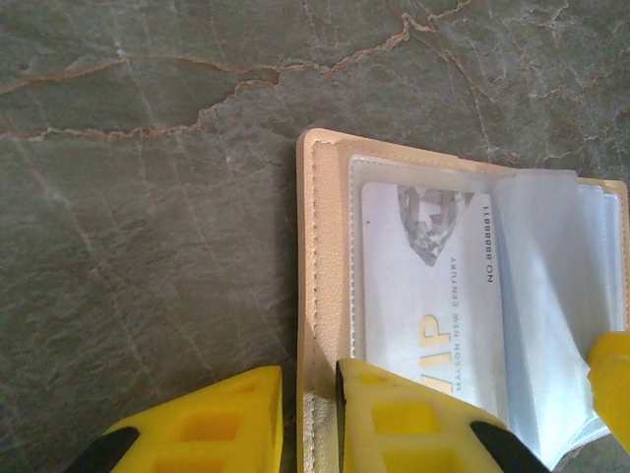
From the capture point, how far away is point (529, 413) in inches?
4.86

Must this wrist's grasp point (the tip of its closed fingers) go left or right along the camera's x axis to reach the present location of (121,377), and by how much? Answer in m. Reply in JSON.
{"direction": "left", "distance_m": 0.040}

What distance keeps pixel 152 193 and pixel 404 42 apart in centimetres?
9.2

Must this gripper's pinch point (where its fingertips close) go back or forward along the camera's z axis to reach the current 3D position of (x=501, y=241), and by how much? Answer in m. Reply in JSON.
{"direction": "forward", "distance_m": 0.030}

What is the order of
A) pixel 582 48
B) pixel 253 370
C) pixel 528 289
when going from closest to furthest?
pixel 253 370, pixel 528 289, pixel 582 48

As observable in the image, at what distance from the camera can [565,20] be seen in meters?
0.17

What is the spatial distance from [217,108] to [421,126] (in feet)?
0.22

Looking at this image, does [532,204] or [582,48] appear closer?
[532,204]

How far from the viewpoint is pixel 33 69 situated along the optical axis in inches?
2.96

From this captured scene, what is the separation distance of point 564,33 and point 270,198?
16.5 cm

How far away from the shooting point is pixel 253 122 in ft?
0.32

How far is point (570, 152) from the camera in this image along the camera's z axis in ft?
0.54

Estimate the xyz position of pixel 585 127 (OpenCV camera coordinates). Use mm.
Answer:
(124, -49, 173)

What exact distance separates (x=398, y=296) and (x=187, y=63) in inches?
3.06

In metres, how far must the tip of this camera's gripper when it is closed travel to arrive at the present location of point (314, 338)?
0.01

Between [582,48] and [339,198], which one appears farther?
[582,48]

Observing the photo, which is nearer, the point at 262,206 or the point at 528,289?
the point at 262,206

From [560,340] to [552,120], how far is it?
0.296 feet

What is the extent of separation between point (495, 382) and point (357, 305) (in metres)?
0.06

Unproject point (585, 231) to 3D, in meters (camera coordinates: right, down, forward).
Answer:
(0.104, -0.002, 0.145)

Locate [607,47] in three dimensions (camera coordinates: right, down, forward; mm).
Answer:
(146, -93, 189)

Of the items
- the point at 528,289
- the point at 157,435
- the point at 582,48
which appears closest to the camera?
the point at 157,435

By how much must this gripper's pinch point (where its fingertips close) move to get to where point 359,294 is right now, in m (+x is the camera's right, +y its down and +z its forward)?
(0.011, -0.020, 0.004)

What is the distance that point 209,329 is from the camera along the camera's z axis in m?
0.09

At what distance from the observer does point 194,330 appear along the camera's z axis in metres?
0.09

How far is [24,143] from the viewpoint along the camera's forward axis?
0.07 meters

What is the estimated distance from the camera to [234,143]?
3.68 inches
